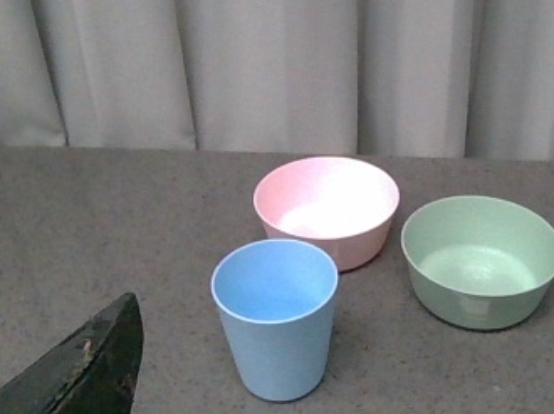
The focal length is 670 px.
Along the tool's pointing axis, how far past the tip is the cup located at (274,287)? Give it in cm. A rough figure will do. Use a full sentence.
Measured along the approach axis, the fingertips are short of the cup located at (274,287) by 27 cm.
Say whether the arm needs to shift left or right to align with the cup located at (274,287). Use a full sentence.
In this image, the cup located at (274,287) sits on the gripper's left.
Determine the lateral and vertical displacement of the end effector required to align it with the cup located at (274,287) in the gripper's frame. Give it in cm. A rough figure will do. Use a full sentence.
Aligning the claw with the cup located at (274,287) in the tool frame takes 6 cm to the left and 23 cm down.
